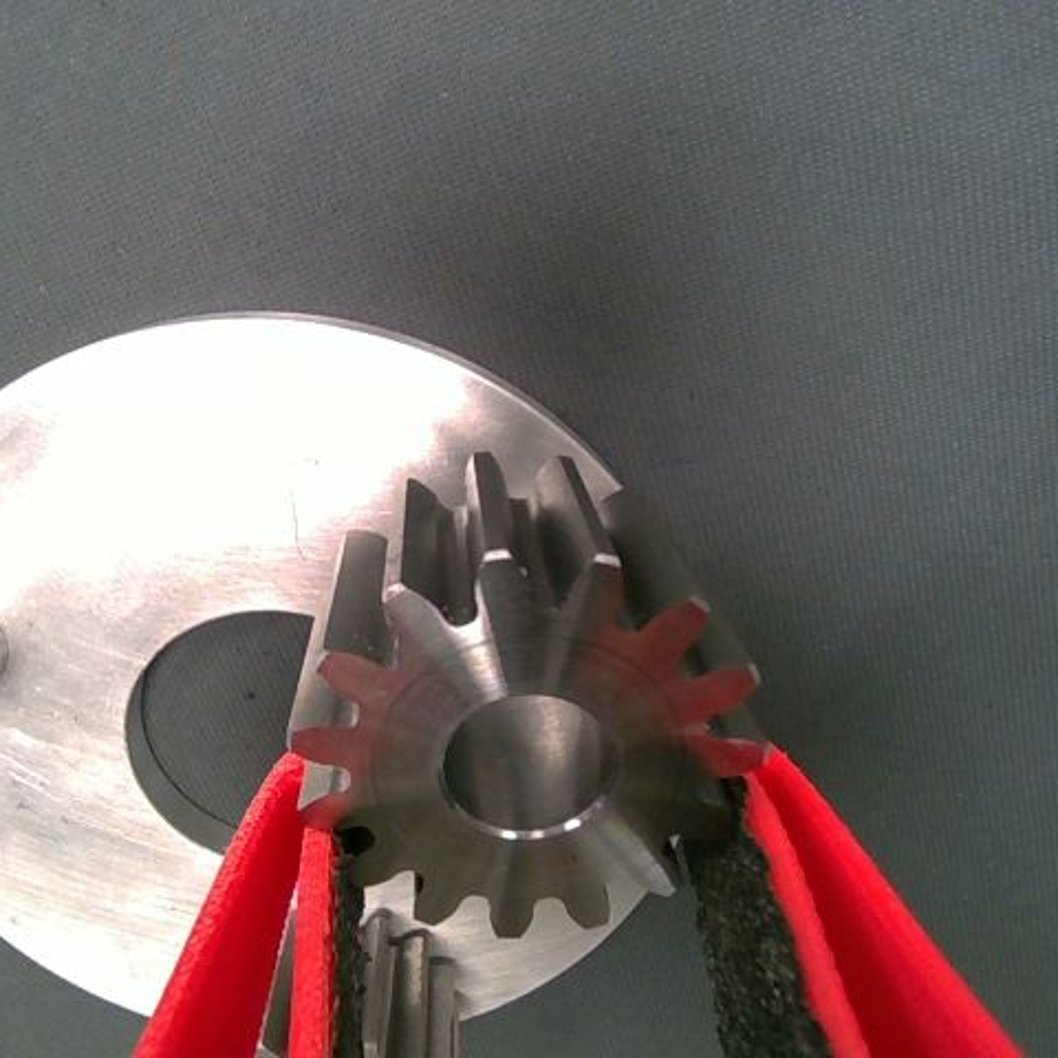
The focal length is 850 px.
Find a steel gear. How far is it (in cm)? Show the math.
Position in the image: (523, 748)
Edge pixels: (359, 531), (654, 892)
Size in the image = sqrt((654 - 359)**2 + (892 - 531)**2) = 466 px
Actual size ~ 4.8 cm
Distance = focal length * actual size / size in the image = 850 * 4.8 / 466 = 8.8 cm
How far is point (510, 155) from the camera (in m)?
0.11
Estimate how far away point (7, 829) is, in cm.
14.9
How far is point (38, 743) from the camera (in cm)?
14.2
